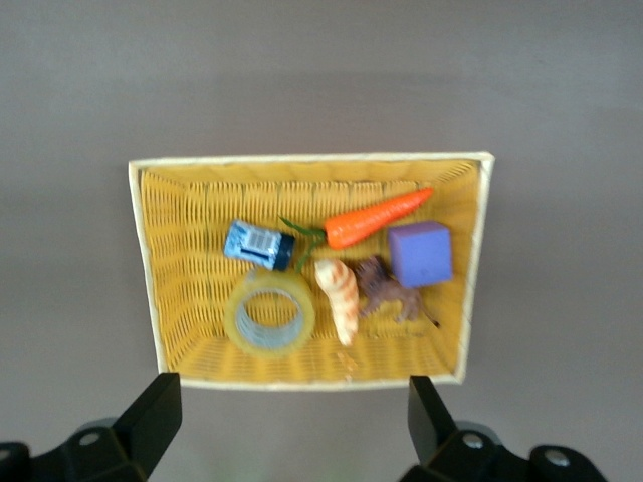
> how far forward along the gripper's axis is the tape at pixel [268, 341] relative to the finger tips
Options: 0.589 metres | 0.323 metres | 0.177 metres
0.323 metres
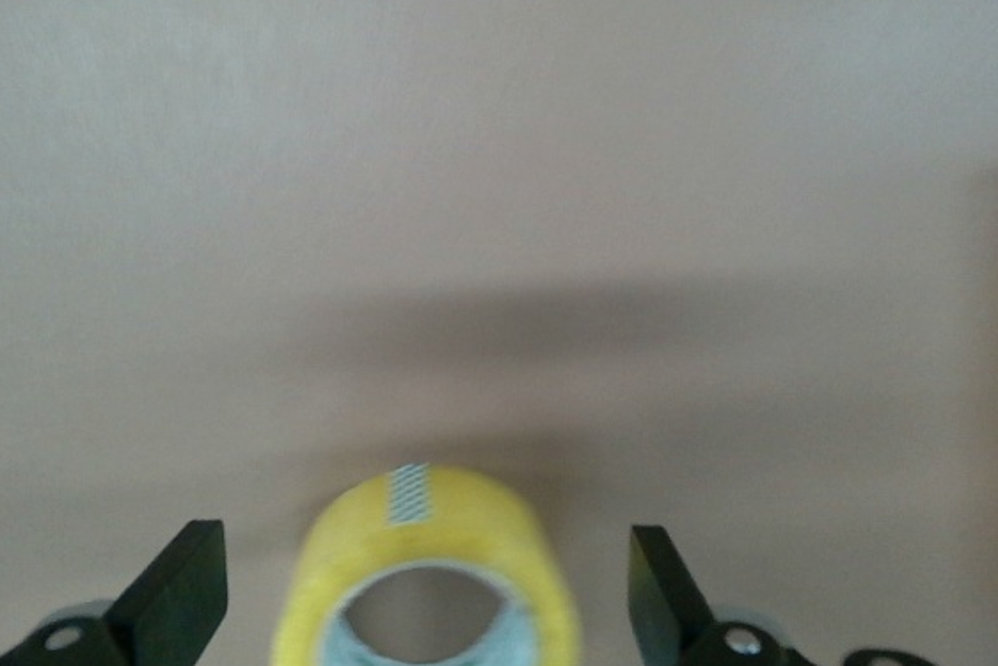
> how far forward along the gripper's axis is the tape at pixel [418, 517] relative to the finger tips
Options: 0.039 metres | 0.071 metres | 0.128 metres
0.071 metres
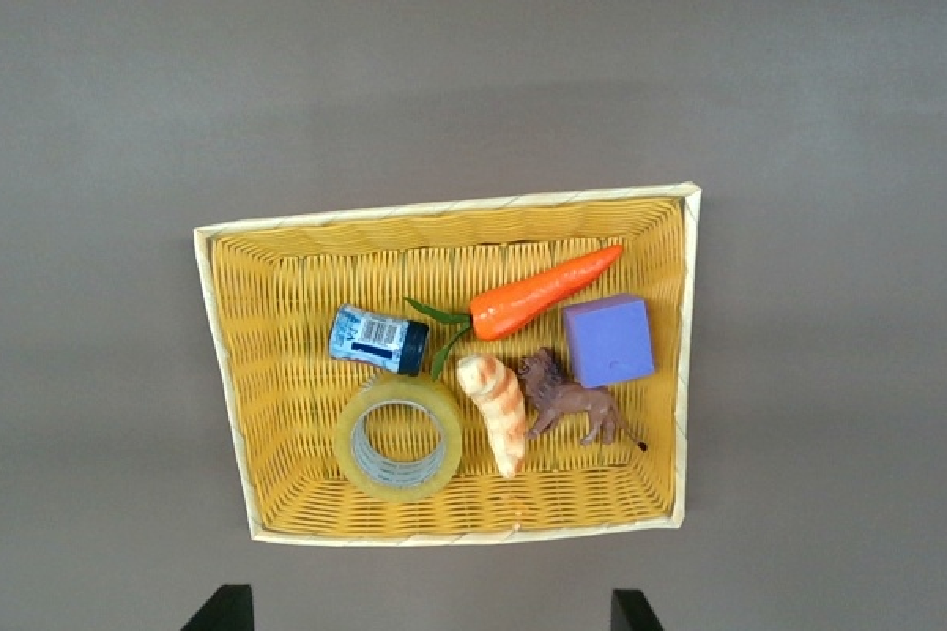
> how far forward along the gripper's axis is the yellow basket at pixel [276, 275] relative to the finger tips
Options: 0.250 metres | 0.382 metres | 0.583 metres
0.382 metres
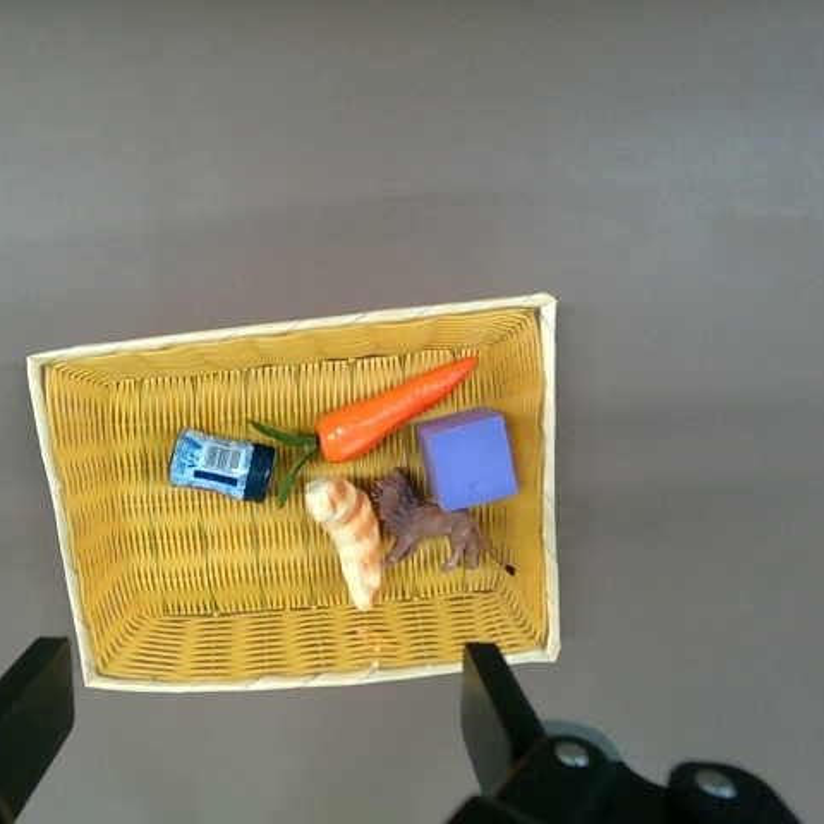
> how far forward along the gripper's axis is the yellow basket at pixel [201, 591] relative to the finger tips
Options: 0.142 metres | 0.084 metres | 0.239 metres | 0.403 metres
0.403 metres
